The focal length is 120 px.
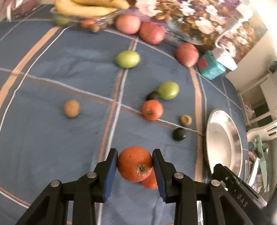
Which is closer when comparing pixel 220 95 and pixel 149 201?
pixel 149 201

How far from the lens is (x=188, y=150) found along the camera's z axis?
0.245 meters

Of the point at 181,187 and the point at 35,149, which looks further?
the point at 35,149

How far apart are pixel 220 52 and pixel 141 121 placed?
0.358 meters

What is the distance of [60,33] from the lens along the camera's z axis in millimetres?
228

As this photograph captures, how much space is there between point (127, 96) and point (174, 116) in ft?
0.362

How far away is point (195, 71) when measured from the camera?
1.269 feet

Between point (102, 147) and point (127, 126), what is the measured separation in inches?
2.22

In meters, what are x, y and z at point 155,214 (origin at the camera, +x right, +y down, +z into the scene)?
(0.032, 0.176, 0.163)

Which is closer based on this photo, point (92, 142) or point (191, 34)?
point (92, 142)

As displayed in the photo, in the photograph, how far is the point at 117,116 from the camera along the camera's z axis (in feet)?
0.686

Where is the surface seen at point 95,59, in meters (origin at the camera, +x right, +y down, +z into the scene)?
(-0.090, -0.114, 0.236)

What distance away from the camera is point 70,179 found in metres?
0.139

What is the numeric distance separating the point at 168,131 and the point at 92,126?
14.3cm

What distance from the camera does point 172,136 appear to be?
0.241 meters

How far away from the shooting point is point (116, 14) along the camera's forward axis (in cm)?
26.2

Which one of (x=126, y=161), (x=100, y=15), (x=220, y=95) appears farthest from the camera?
(x=220, y=95)

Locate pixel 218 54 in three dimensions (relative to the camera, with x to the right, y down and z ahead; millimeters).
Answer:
(269, -196, 323)

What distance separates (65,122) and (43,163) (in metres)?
0.072

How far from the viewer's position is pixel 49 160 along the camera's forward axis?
136 mm

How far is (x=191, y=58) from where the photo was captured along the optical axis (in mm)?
333

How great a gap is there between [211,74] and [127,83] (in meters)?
0.338

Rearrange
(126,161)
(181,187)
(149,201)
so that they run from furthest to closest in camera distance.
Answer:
(149,201) → (126,161) → (181,187)
